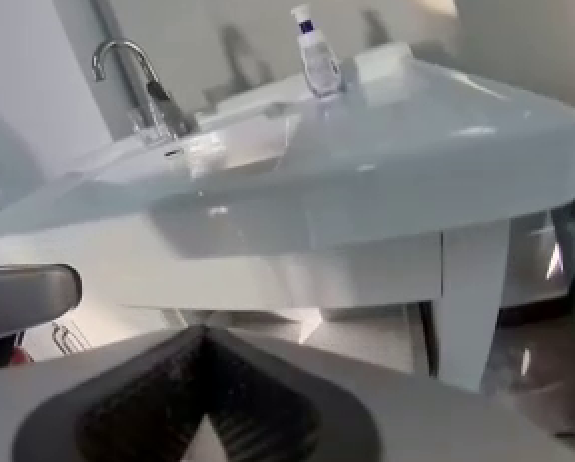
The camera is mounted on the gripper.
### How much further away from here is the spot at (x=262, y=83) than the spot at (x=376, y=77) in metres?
I'd say 0.192 m.

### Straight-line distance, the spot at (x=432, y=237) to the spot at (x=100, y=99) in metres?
About 0.831 m apart.

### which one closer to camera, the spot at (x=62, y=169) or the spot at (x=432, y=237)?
The spot at (x=432, y=237) is nearer.

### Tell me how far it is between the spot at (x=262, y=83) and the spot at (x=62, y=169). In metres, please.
That's roughly 0.707 m.

